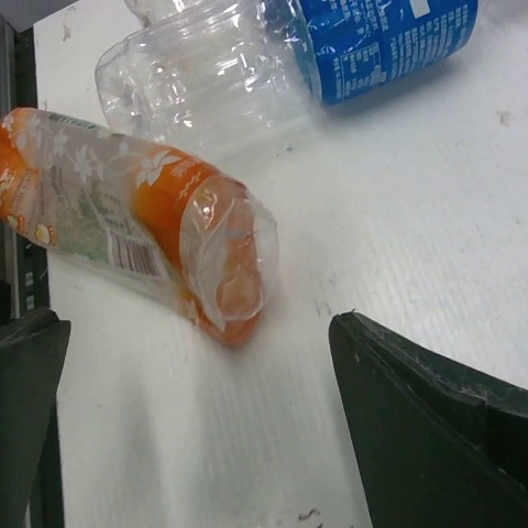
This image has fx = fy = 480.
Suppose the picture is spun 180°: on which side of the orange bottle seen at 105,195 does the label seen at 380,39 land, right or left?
left
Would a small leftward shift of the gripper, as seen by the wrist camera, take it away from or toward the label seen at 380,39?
away from
